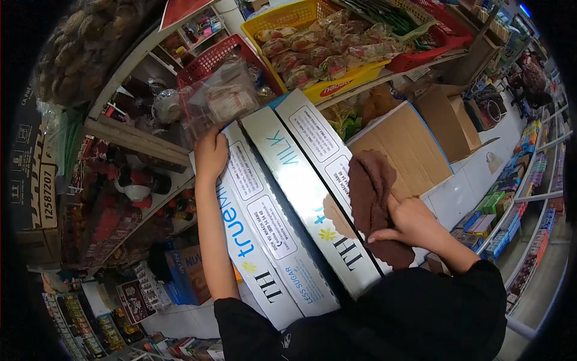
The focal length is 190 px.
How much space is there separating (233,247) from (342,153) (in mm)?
250

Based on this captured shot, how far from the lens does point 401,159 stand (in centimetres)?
53.8

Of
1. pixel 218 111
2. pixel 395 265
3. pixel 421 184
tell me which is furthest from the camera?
pixel 421 184

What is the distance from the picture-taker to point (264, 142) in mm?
324

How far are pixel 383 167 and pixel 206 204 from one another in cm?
29.7

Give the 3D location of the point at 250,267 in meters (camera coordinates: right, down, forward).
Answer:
(-0.078, 0.149, 0.293)

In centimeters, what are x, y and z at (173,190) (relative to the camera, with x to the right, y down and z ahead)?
(-38.2, 2.8, 49.5)

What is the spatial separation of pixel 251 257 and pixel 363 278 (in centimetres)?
19.6

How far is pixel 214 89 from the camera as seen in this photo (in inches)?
14.91

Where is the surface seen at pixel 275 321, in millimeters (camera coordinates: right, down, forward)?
(-36, 259, 271)

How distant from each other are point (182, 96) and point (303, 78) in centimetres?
34.9

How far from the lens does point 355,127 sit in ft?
2.24

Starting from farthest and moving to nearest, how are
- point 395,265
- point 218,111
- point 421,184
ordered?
1. point 421,184
2. point 218,111
3. point 395,265

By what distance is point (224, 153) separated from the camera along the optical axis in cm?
30.6

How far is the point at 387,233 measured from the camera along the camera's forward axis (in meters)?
0.27

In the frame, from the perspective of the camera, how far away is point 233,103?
38.6 cm

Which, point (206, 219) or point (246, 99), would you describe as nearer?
point (206, 219)

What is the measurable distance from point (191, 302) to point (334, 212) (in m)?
0.82

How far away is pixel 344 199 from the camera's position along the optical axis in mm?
302

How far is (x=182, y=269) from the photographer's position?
0.65 m

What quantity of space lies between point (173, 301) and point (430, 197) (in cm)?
196.8

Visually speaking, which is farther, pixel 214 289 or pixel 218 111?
pixel 218 111

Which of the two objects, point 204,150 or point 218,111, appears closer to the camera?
point 204,150
